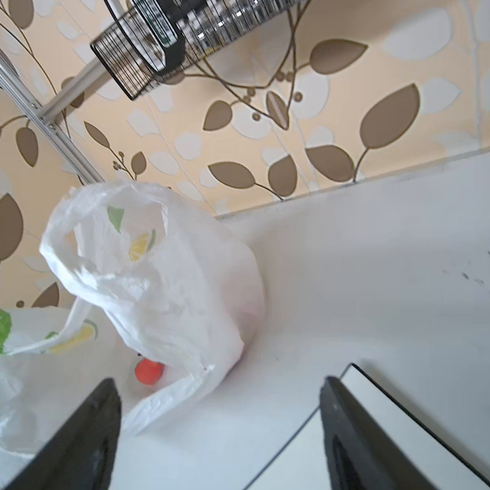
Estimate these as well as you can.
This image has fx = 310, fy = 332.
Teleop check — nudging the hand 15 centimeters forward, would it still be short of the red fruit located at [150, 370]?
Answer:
Yes.
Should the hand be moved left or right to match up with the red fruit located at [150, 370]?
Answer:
left
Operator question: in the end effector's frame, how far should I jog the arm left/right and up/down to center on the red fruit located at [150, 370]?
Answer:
Left: 10.6 centimeters / down: 33.4 centimeters.
